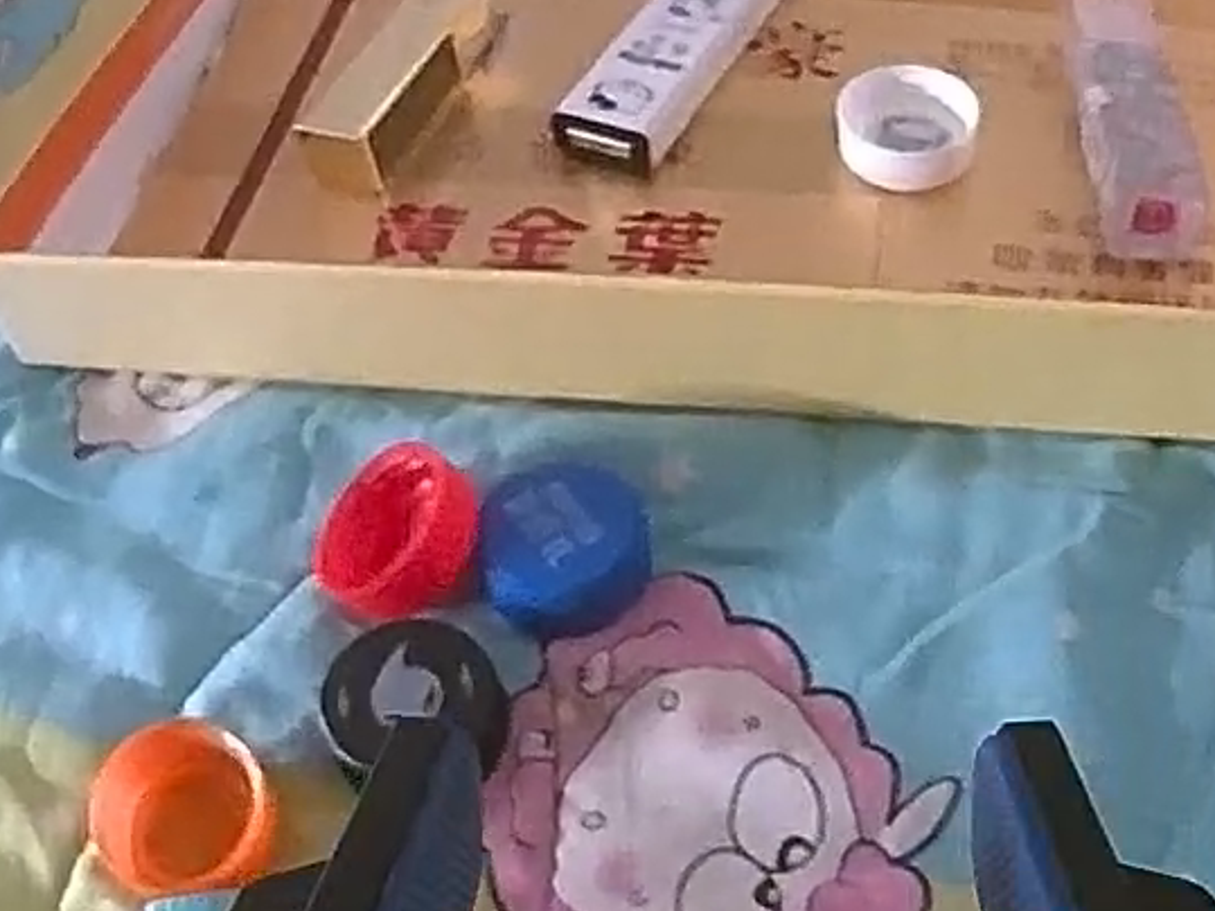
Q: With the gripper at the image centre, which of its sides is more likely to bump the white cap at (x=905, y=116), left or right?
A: right
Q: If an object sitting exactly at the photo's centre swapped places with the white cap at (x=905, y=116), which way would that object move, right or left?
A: right
